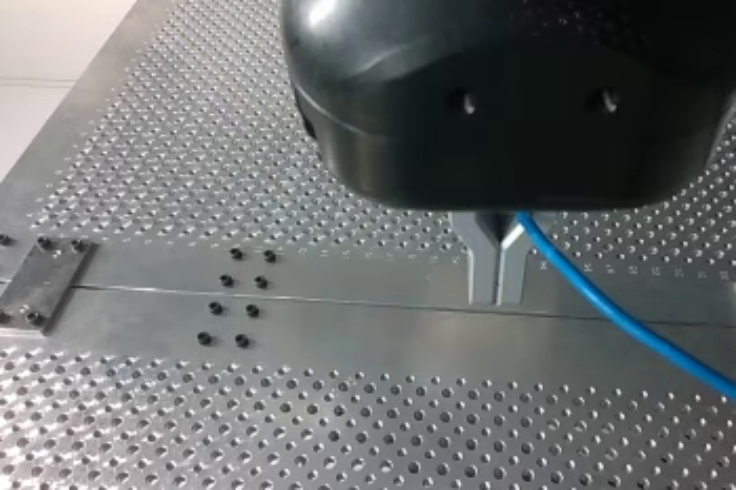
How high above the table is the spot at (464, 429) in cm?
About 0.0 centimeters
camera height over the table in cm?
About 43.8 centimeters
